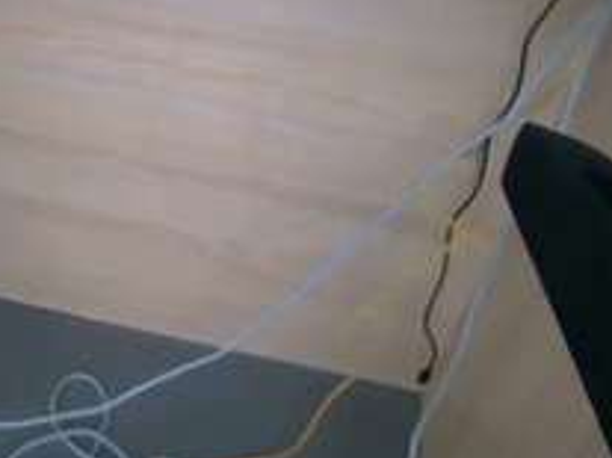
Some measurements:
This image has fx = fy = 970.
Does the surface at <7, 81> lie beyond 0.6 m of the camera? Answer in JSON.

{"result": true}

